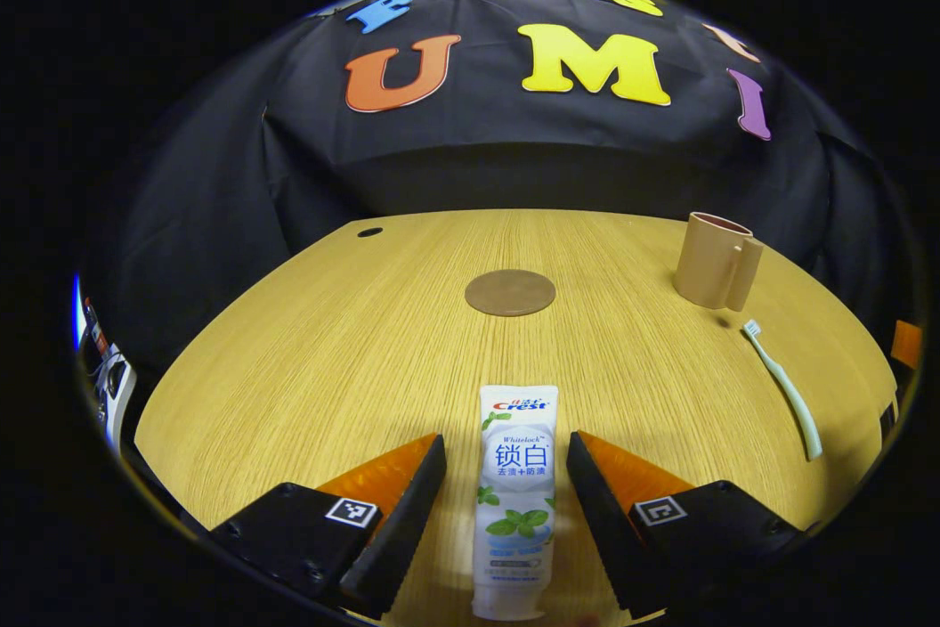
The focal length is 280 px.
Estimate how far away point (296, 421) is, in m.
0.14
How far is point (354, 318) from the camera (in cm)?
23.2
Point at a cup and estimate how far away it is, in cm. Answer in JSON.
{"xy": [715, 272], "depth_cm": 20.8}
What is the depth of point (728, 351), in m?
0.19
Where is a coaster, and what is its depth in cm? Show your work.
Position in the image: (511, 292)
Edges: (465, 293), (555, 293)
Size in the image = 555 - 465 = 90 px
True size: about 8.4 cm
Distance = focal length * true size / size in the image = 280 * 8.4 / 90 = 26.1 cm
